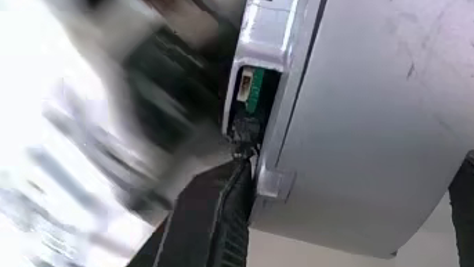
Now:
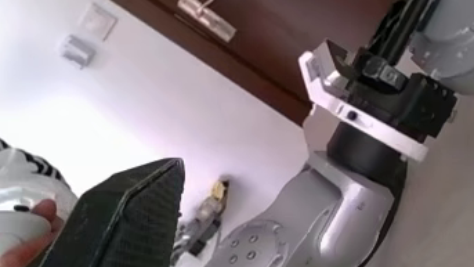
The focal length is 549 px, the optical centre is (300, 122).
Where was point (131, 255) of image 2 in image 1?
on the gripper
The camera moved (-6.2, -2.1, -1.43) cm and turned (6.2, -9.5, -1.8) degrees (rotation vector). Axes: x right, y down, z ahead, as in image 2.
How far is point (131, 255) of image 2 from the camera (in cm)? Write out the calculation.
Same point in image 1: it moves with the camera, so can't triangulate
Depth ≈ 7.5 cm
